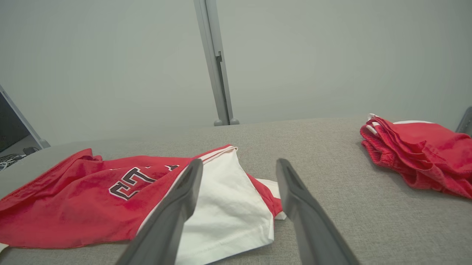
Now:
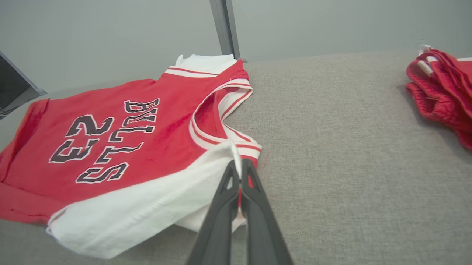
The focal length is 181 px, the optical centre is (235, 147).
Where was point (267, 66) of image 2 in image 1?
[257, 127]
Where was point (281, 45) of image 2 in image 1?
[267, 110]
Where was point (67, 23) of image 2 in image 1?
[85, 86]
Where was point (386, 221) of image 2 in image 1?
[355, 243]
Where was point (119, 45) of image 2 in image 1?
[129, 106]
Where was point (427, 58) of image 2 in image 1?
[373, 123]
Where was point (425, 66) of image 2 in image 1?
[371, 128]
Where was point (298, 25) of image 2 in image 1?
[280, 95]
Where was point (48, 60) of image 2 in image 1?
[59, 115]
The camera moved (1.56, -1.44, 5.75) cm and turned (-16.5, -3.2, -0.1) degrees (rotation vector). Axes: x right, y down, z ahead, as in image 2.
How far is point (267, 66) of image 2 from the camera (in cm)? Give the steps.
Same point in image 1: (257, 127)
Lens distortion: small
With the camera's turn undone = (257, 127) rotated by (16.5, 3.2, 0.1) degrees = (270, 70)
Parallax in y = 70 - 66 = 4 px, too small to triangulate
Depth by eye ≈ 33.3 cm
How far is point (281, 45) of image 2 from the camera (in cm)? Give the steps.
Same point in image 1: (267, 110)
Lens distortion: small
With the camera's turn undone = (267, 110) rotated by (16.5, 3.2, 0.1) degrees = (282, 50)
Parallax in y = 50 - 45 = 5 px, too small to triangulate
Depth by eye ≈ 60.3 cm
